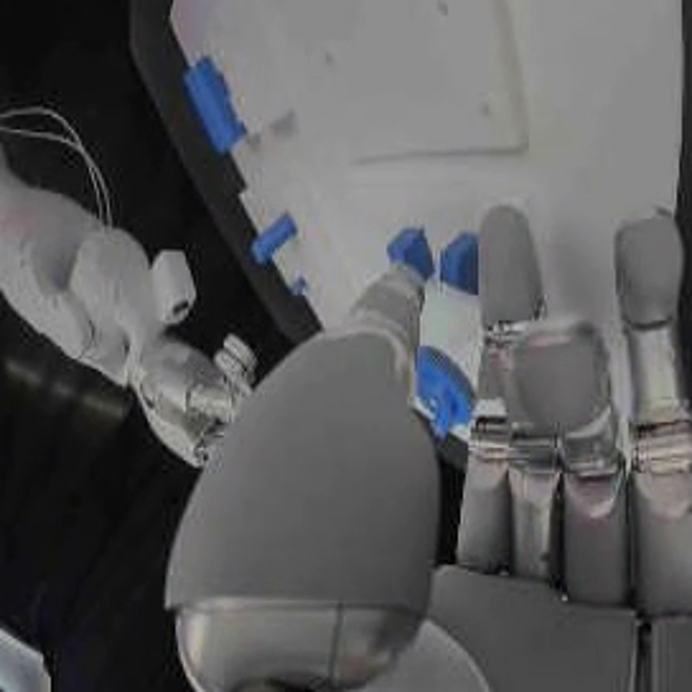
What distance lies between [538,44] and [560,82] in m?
0.013

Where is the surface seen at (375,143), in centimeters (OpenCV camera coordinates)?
(1.1, -8.2, 16.8)

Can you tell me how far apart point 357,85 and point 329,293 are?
7.91 inches

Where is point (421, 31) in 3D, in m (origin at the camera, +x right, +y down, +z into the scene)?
(0.021, -0.094, 0.108)

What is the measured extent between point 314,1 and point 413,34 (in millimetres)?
64

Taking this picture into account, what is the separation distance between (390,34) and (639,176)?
104mm

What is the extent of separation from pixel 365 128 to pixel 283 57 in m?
0.072

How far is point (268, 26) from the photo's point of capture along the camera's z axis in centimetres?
17.8

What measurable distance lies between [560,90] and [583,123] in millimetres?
12

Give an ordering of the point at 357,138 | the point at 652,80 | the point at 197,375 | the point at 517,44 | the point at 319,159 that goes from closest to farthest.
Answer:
1. the point at 652,80
2. the point at 517,44
3. the point at 357,138
4. the point at 319,159
5. the point at 197,375

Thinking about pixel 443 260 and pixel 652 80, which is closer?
pixel 652 80

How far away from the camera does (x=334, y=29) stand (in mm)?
142

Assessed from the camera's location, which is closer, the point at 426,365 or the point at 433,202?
the point at 433,202

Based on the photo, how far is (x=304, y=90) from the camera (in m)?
0.191

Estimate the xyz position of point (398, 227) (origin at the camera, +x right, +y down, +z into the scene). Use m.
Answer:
(0.029, -0.056, 0.199)

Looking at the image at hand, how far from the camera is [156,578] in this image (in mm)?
895

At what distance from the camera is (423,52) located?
0.371 feet

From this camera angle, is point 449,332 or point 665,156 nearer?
point 665,156

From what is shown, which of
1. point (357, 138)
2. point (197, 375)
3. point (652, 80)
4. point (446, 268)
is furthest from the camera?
point (197, 375)

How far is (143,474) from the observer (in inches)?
36.12

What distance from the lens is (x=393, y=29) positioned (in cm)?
11.7

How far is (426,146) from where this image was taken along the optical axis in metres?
0.141

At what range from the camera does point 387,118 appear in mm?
149
